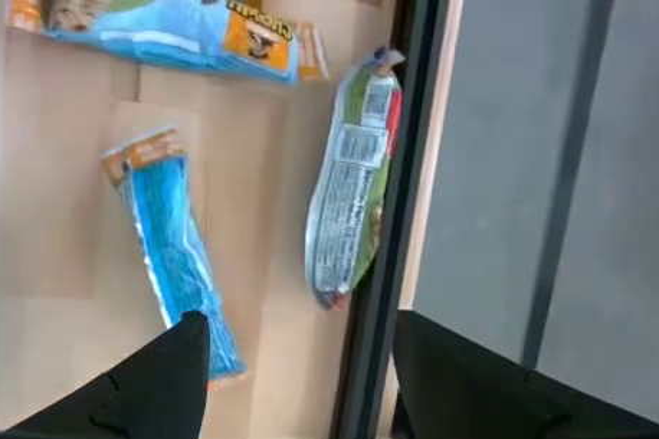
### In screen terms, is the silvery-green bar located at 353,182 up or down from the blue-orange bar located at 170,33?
Down

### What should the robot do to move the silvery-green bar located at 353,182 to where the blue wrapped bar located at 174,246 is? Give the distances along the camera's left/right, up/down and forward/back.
8.6 centimetres to the left, then 3.4 centimetres down, then 2.7 centimetres back

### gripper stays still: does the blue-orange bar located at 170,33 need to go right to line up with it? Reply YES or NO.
YES

